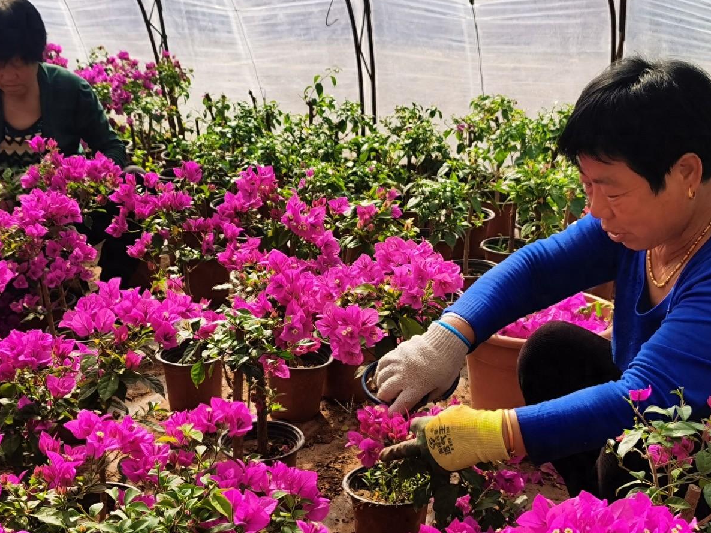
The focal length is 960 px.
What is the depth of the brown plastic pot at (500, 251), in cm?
457.8
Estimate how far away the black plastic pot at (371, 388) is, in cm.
230.1
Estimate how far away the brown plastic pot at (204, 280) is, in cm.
426.2
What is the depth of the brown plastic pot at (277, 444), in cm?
285.9
